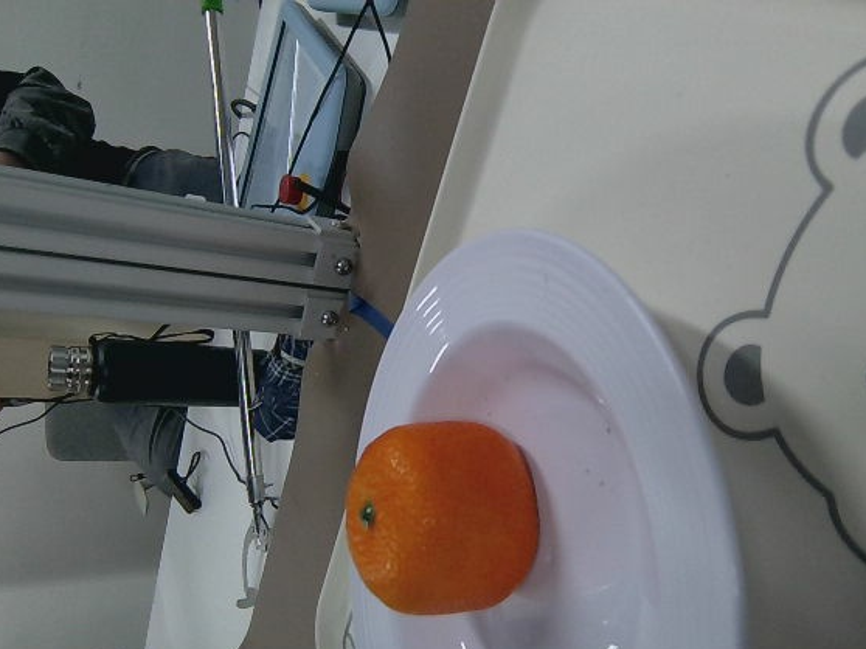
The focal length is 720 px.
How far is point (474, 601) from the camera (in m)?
0.238
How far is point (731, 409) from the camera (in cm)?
20.1
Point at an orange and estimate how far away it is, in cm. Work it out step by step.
Location: (441, 497)
Edges: (346, 525), (536, 509)
Span in pixels = √((536 - 346)² + (525 - 509)²) = 191 px
Physical span ≈ 6.4 cm
Distance = focal length · physical span / span in pixels = 720 · 6.4 / 191 = 24.1 cm
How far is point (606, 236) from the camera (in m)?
0.246
